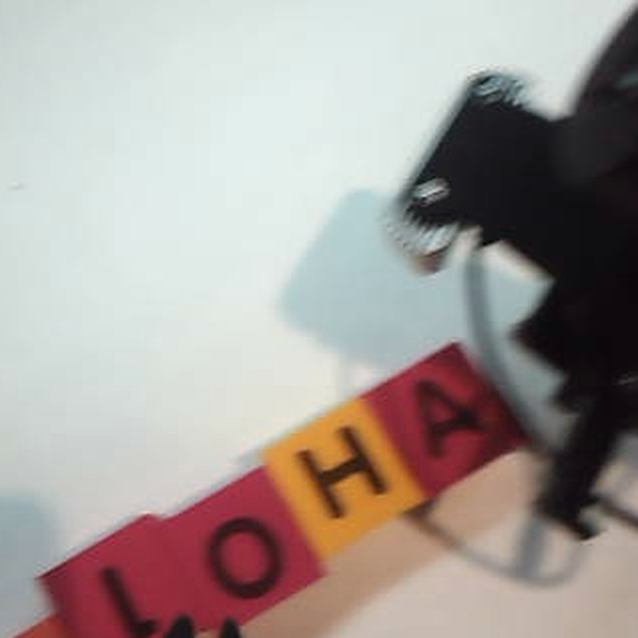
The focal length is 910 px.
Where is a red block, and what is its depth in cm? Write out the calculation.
Position in the image: (450, 424)
Edge pixels: (413, 366), (476, 468)
Span in the image = √((476 − 413)² + (468 − 366)²) = 120 px
Physical span ≈ 5.0 cm
Depth = focal length × physical span ÷ span in the image = 910 × 5.0 ÷ 120 = 37.9 cm
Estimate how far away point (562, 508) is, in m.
0.295
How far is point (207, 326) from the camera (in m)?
0.448
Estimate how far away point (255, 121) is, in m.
0.481
